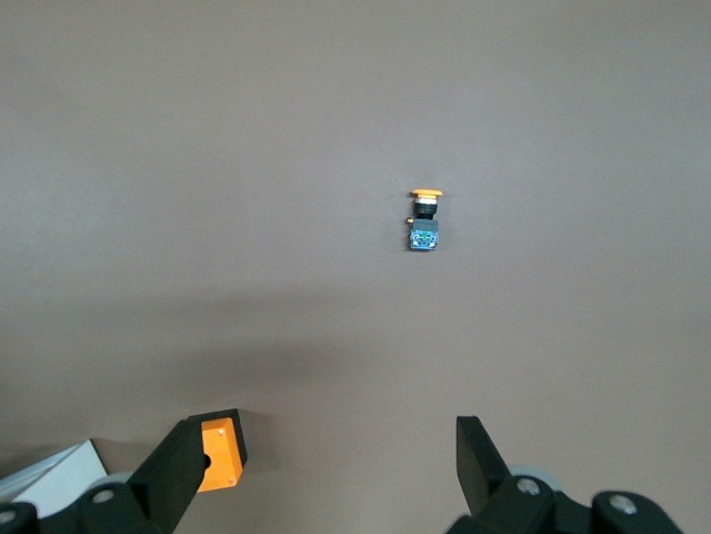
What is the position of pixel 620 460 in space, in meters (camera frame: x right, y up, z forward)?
(0.369, -0.269, 0.599)

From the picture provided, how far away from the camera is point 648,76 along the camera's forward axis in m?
0.555

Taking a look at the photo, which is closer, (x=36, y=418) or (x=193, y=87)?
(x=193, y=87)

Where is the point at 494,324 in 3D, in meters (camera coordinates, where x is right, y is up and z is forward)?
(0.186, -0.075, 0.583)

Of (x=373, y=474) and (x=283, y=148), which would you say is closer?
(x=283, y=148)

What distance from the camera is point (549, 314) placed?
0.582 metres

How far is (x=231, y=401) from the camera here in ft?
1.939

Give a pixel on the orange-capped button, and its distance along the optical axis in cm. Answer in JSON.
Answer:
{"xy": [424, 219], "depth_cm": 54.3}

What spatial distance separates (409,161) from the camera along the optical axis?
56.4 cm

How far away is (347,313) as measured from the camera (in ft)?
1.907

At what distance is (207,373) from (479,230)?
41.6 centimetres

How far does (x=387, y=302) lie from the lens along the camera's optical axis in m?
0.580

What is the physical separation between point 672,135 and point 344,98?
435 mm

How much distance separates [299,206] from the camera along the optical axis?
569 millimetres

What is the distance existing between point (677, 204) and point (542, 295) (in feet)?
0.707

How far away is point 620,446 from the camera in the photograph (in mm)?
598

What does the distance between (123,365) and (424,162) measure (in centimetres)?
49.2
